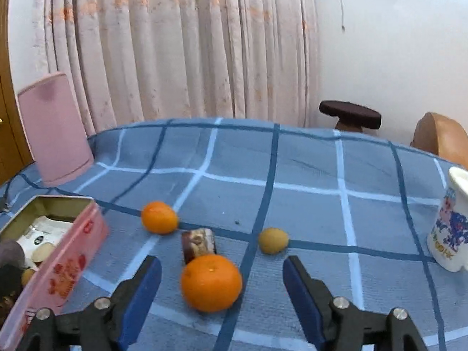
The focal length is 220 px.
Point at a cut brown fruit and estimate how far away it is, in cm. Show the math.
Location: (199, 245)
Endpoints: (182, 248), (214, 241)
Size in the image = √((214 - 182)² + (248 - 241)²) = 33 px
Physical size ≈ 2.9 cm
Depth = focal length · physical size / size in the image = 220 · 2.9 / 33 = 19.3 cm
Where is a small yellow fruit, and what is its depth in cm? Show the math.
Location: (273, 240)
Endpoints: (258, 241), (289, 241)
Size in the image = 289 - 258 = 31 px
Physical size ≈ 2.9 cm
Depth = focal length · physical size / size in the image = 220 · 2.9 / 31 = 20.6 cm
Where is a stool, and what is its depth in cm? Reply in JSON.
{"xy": [351, 115], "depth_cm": 152.9}
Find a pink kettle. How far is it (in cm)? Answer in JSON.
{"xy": [55, 130], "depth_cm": 32.4}
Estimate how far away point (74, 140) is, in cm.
36.9
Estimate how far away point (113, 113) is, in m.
0.939
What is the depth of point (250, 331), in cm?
14.5
